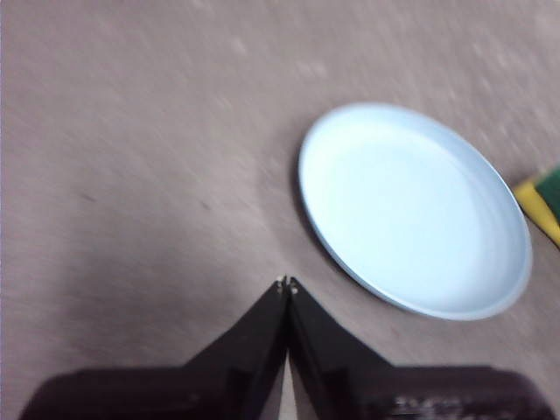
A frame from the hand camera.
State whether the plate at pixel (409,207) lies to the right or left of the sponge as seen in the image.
Left
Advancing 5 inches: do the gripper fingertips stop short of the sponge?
Yep
